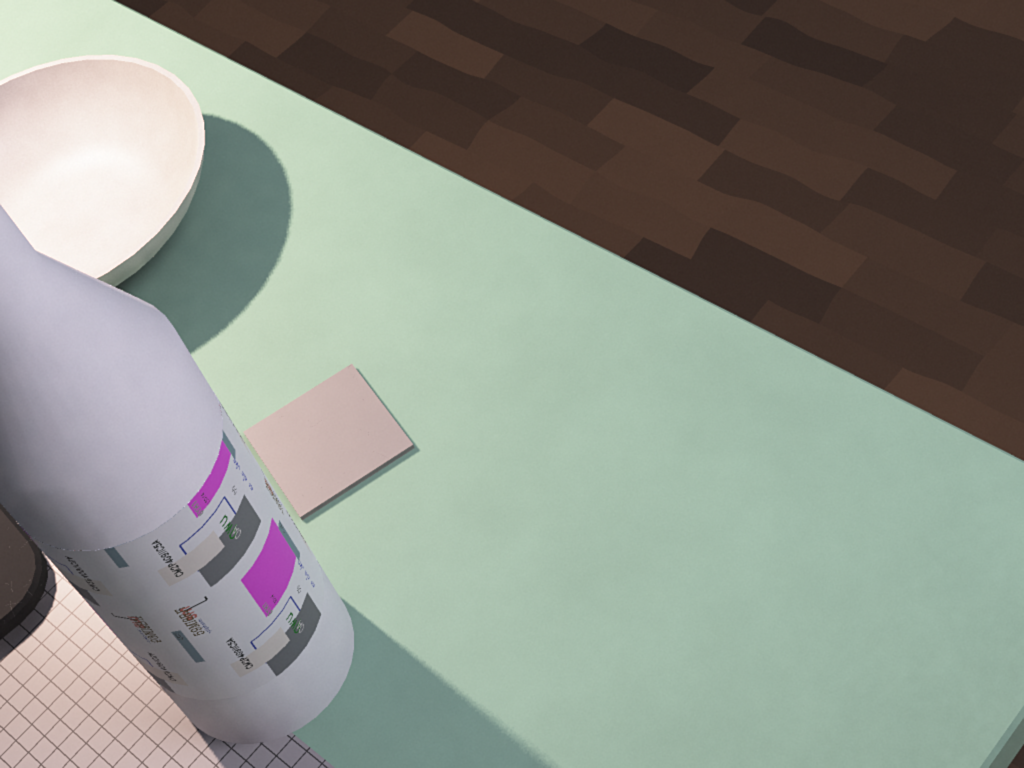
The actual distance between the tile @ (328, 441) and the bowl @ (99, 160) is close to 23.8 centimeters.
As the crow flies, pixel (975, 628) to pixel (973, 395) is 88.6 centimeters.
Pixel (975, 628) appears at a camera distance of 60.3 centimeters.
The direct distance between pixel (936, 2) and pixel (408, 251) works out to 114.7 centimeters.
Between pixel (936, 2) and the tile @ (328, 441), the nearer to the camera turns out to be the tile @ (328, 441).
